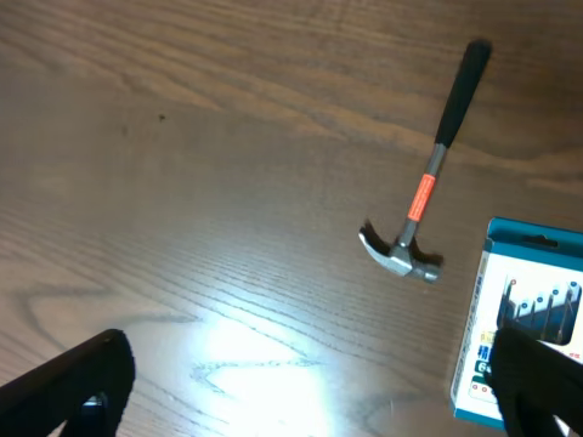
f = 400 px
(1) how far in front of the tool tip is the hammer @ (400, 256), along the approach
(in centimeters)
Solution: Approx. 18.9 cm.
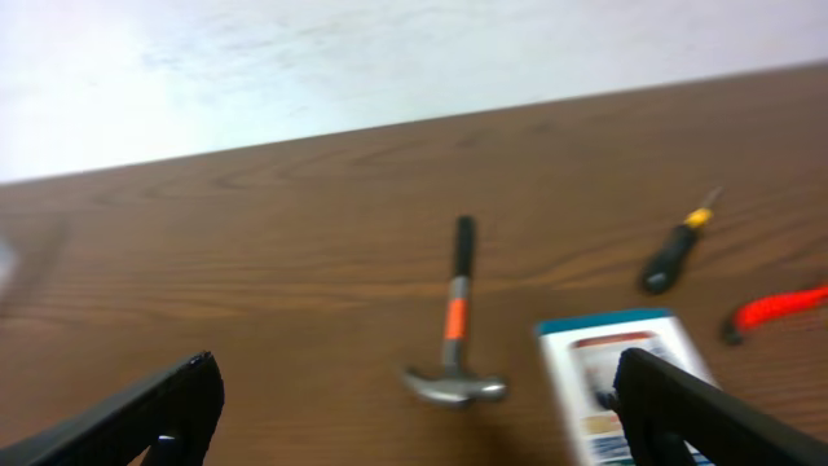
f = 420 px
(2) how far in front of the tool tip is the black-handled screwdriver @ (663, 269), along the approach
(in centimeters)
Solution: Approx. 17.9 cm.
